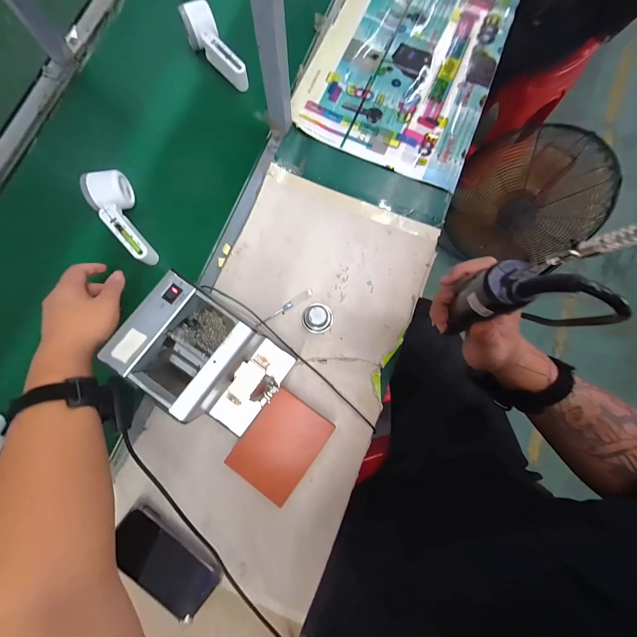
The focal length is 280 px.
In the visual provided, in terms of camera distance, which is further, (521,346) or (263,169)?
(263,169)

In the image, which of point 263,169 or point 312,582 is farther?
point 263,169

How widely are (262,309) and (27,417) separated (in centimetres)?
29.8

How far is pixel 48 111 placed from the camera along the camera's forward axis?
52.5cm

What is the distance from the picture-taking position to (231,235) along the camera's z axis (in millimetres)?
477

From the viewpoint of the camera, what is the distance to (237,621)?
16.62 inches

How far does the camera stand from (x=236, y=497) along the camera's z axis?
435mm

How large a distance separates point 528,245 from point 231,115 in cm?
111.9

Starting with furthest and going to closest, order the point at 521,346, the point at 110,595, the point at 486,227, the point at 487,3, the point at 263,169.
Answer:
the point at 486,227 > the point at 487,3 > the point at 263,169 > the point at 521,346 > the point at 110,595

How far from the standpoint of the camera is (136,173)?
53.3 cm

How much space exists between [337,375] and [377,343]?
0.08 metres

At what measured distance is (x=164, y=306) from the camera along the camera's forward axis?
0.31 metres

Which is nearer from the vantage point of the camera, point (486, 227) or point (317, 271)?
point (317, 271)

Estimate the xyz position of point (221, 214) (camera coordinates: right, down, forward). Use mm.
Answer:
(-200, -214, 573)

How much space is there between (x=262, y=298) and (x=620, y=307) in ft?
1.37

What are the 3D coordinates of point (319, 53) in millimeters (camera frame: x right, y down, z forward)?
(2, -535, 561)

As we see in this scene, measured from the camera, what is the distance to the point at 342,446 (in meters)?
0.43

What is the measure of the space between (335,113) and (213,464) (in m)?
0.67

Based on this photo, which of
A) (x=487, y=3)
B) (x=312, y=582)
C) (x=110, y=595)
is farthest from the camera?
(x=487, y=3)

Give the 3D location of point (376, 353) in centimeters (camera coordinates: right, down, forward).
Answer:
(9.4, 5.6, 44.9)

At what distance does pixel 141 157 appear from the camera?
541mm

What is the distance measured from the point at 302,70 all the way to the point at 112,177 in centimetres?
41.8

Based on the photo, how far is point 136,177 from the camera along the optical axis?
0.53m
